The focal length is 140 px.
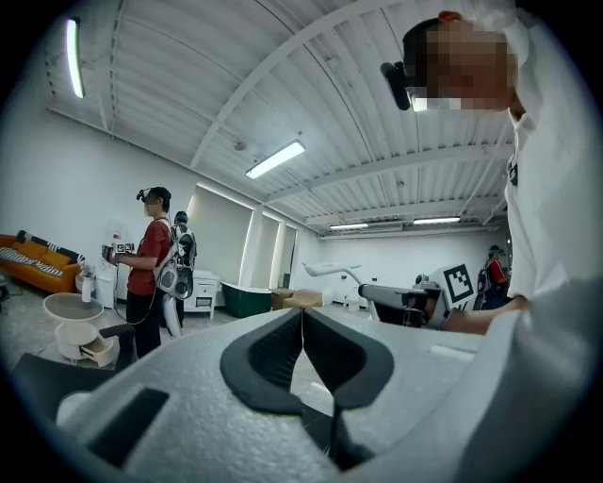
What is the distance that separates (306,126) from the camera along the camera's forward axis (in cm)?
160.2

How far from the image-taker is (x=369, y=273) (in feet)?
13.974

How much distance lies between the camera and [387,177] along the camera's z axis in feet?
7.621

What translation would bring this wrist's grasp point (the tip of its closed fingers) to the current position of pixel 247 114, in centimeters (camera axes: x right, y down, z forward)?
(-71.7, -164.8, 132.0)

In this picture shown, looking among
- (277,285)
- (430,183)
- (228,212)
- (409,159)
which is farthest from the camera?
(277,285)

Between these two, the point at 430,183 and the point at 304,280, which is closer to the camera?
the point at 430,183

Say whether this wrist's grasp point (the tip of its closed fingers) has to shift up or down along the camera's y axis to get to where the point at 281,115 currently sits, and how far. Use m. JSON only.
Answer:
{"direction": "up", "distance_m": 1.593}

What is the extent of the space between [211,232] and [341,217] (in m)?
3.457

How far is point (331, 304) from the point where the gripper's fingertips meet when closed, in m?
5.308

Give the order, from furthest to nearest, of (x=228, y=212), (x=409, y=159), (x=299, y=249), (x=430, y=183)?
1. (x=299, y=249)
2. (x=228, y=212)
3. (x=430, y=183)
4. (x=409, y=159)

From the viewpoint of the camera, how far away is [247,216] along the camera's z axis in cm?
361.4

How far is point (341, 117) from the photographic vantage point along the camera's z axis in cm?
139.7

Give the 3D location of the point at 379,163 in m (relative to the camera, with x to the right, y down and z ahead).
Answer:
(1.224, -1.180, 1.953)

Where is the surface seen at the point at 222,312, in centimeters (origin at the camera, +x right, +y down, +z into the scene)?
(-169.9, 160.8, 261.2)

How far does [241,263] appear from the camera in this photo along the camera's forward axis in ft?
11.365

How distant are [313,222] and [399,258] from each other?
3002mm

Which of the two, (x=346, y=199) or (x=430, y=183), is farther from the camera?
(x=346, y=199)

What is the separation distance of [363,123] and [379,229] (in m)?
3.402

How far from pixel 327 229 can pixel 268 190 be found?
2678 mm

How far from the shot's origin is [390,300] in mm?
196

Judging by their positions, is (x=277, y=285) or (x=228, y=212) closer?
(x=228, y=212)

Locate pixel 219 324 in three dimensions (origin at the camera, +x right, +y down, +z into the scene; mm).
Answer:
(-1458, 1532, 2059)

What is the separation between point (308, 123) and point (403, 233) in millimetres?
3950

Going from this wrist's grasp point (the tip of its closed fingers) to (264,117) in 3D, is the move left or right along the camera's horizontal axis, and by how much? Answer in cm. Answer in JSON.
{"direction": "left", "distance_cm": 49.8}

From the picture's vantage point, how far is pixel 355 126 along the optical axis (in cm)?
149.2

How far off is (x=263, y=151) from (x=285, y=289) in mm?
3488

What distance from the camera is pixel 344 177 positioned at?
2.313 metres
